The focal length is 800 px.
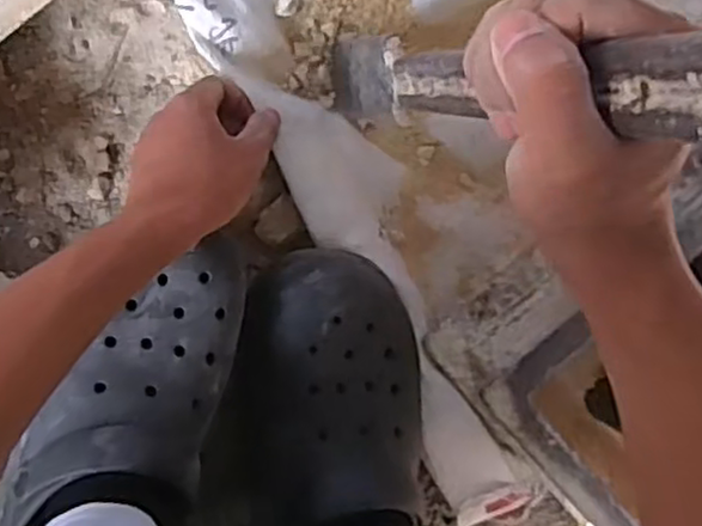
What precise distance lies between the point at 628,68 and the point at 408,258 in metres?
0.359

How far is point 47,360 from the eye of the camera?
1.182 feet

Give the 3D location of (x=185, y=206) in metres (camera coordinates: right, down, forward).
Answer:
(-0.091, -0.031, 0.432)

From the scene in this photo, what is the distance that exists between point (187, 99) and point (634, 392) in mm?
278

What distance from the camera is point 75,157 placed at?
0.543 metres

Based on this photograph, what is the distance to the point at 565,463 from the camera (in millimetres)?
530

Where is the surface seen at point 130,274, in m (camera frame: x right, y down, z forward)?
(-0.116, 0.006, 0.410)

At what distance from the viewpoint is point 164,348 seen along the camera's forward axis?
0.477 metres

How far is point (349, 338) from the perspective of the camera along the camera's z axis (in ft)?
1.745

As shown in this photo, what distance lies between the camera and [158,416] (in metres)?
0.464

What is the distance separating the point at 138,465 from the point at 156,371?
0.183 ft

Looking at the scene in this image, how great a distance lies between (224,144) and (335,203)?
0.404 feet

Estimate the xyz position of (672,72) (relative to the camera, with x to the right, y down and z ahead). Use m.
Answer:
(0.086, -0.054, 0.243)

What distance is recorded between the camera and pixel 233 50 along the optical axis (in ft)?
1.737

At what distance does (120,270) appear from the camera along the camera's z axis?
400 millimetres

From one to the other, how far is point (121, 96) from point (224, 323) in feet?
0.591

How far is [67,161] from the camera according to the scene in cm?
54.3
